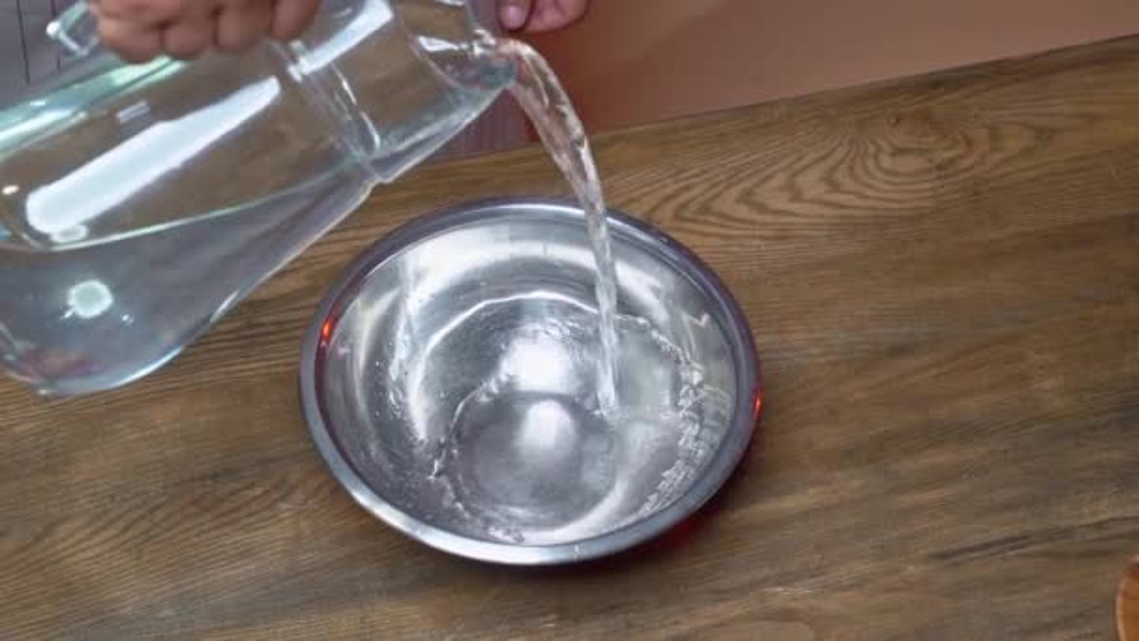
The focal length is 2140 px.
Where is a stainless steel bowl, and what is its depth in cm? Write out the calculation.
Location: (519, 385)
Endpoints: (302, 370), (755, 400)
Size in the image = √((755 − 302)² + (400 − 370)²) = 454 px
Physical size ≈ 26.5 cm
Depth = focal length × physical size / size in the image = 2140 × 26.5 / 454 = 124.9 cm
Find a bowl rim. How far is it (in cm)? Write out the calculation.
Location: (521, 550)
Endpoints: (300, 366), (761, 403)
Size in the image = √((761 − 300)² + (403 − 366)²) = 462 px
Physical size ≈ 25.5 cm
Depth = focal length × physical size / size in the image = 2140 × 25.5 / 462 = 118.1 cm
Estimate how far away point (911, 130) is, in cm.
136.9
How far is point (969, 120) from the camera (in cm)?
137.6
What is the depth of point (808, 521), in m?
1.171
